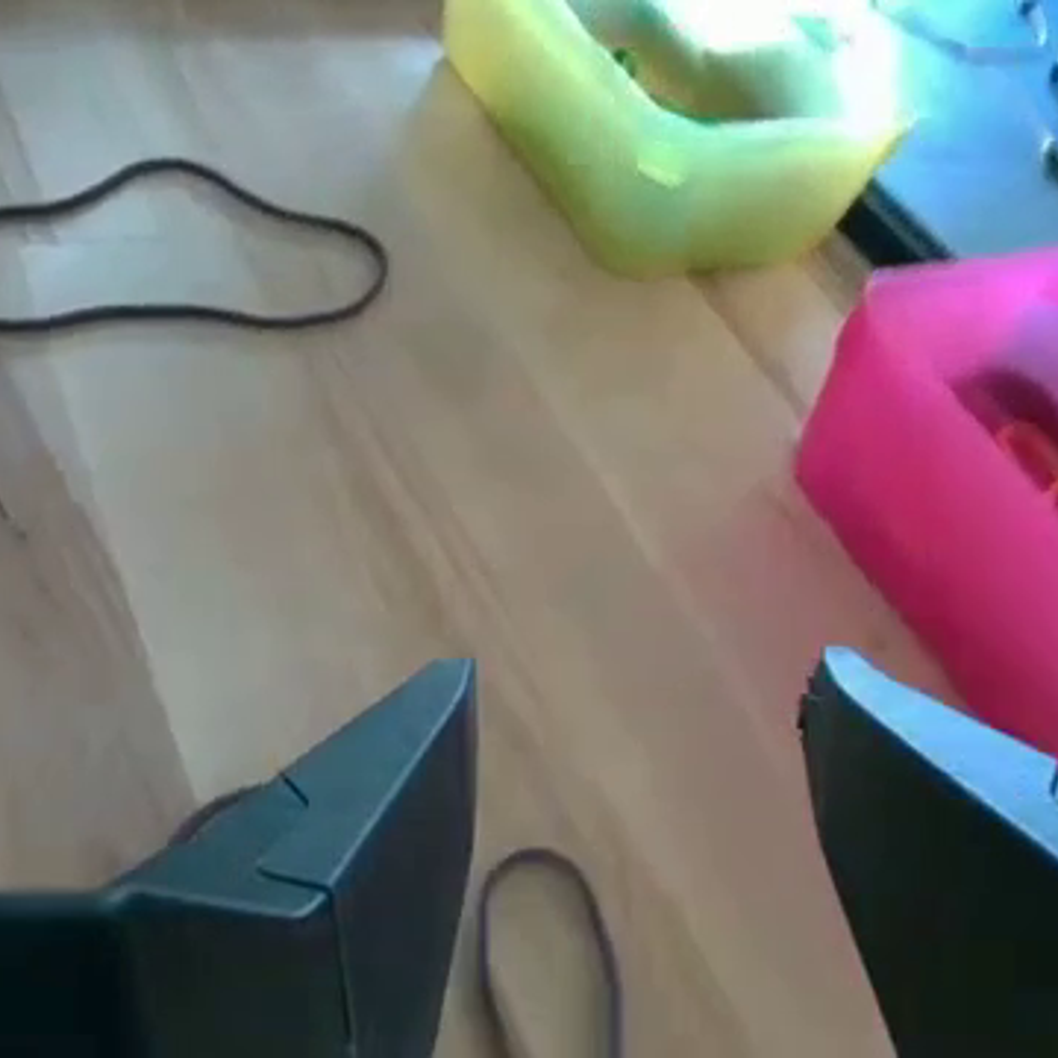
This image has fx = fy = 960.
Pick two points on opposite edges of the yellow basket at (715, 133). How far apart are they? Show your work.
Physical size ~ 15.1 cm
Edges: (506, 138), (900, 138)
Apparent size = 900 - 506 = 394 px
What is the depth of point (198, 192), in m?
0.320
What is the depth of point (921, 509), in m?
0.267
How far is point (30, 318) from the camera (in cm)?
26.5
